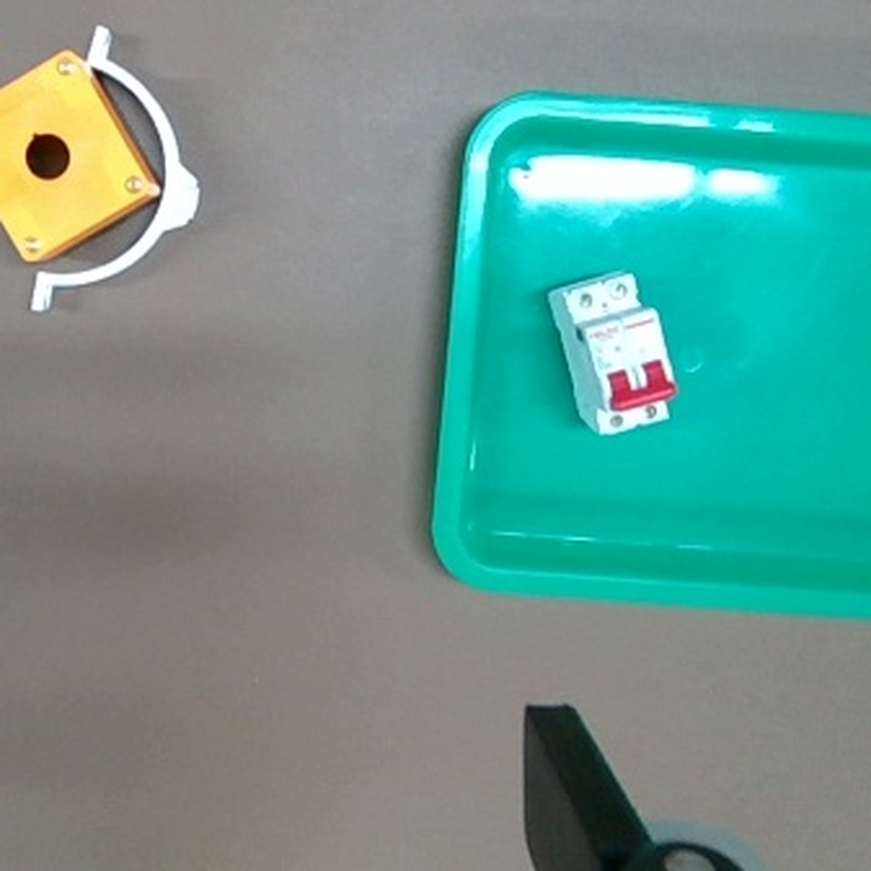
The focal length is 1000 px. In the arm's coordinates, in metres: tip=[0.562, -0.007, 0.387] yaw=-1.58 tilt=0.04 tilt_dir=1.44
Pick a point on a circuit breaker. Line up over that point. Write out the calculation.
Circuit breaker: at (626, 386)
Going straight down, the gripper lands at: (297, 392)
Gap right in the picture ~ 0.160 m
Gap up in the picture ~ 0.011 m
Picture right, in the arm's axes = (cos(yaw), sin(yaw)) = (cos(-1.58), sin(-1.58)) = (-0.009, -1.000)
Picture up, in the arm's axes = (-sin(yaw), cos(yaw)) = (1.000, -0.009)
Move = gap right * picture right + gap up * picture up = 0.160 * (-0.009, -1.000) + 0.011 * (1.000, -0.009) = (0.010, -0.160) m
Goal = tip + move = (0.562, -0.007) + (0.010, -0.160) = (0.572, -0.167) m
Length of the move = sqrt(0.010**2 + (-0.160)**2) = 0.160 m
Lined up before the move (within 0.02 m)? 0.160 >= 0.02, so no
